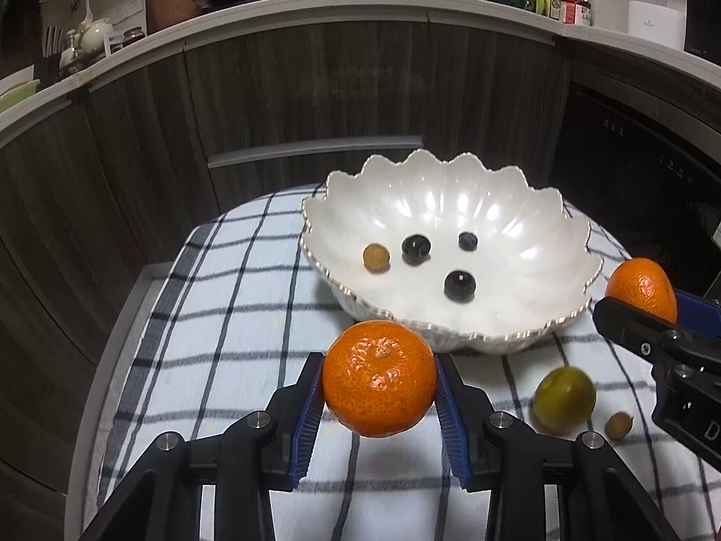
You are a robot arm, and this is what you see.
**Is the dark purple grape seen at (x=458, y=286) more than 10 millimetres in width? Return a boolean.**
True

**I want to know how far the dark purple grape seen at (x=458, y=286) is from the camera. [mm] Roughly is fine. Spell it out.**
Two hundred sixty-nine millimetres.

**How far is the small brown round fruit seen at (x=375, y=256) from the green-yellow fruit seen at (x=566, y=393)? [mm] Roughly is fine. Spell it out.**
Two hundred millimetres.

